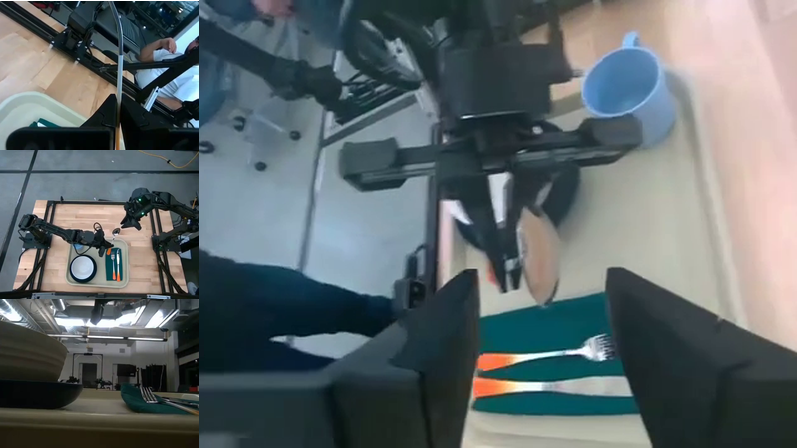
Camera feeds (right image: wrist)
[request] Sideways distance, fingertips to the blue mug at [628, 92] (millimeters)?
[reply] right by 143 millimeters
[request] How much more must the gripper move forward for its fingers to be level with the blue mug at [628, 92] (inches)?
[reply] 16.3 inches
